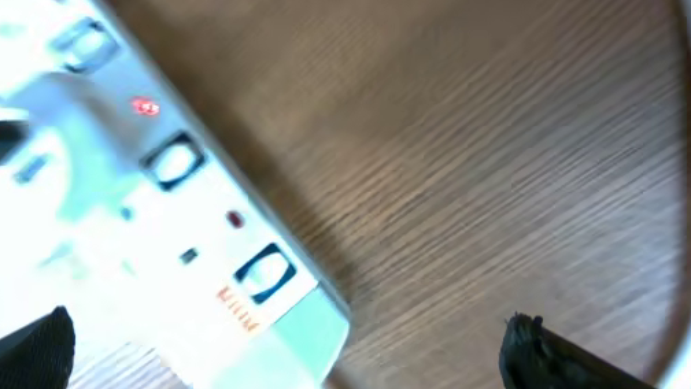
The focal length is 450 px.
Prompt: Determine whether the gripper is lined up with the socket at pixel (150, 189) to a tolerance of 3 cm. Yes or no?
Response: no

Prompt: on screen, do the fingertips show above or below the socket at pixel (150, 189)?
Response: below

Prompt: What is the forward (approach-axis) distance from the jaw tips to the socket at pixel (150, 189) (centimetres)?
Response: 7.7 cm

